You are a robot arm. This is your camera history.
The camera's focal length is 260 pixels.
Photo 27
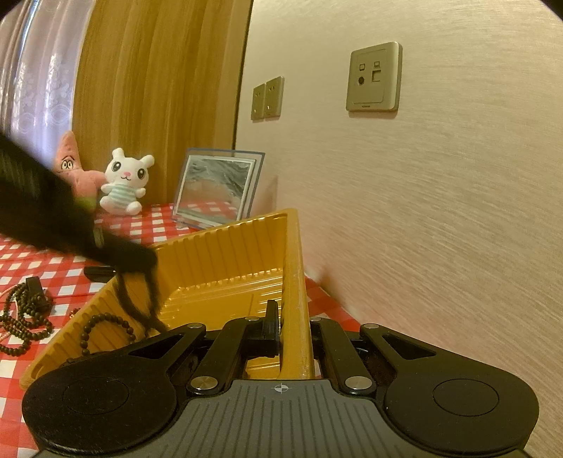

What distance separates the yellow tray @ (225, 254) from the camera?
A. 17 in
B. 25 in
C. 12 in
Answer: C. 12 in
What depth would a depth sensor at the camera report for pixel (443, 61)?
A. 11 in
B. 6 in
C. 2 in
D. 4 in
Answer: B. 6 in
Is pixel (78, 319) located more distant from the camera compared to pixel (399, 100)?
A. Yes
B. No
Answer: B. No
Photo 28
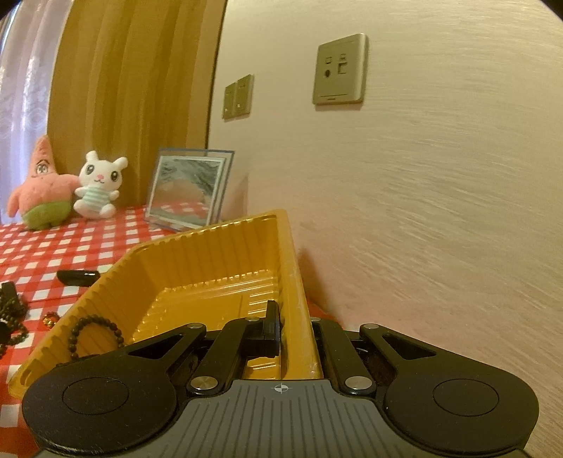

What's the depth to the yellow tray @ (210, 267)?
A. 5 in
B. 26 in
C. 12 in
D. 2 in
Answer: C. 12 in
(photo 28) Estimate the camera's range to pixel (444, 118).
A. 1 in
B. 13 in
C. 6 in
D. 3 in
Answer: C. 6 in
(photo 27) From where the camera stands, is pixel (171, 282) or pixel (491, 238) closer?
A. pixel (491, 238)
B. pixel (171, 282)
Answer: A. pixel (491, 238)
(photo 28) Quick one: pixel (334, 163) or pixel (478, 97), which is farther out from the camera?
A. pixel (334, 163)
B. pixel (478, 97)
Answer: A. pixel (334, 163)
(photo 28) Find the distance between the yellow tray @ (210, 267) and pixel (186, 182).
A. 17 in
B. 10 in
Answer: B. 10 in
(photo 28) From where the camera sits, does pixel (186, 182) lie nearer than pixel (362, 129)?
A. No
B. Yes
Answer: A. No
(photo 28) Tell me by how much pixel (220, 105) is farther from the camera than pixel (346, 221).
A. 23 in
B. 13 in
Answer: B. 13 in
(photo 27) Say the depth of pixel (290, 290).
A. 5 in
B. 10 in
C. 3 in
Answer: A. 5 in
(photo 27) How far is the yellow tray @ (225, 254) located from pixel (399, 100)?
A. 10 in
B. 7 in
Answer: A. 10 in
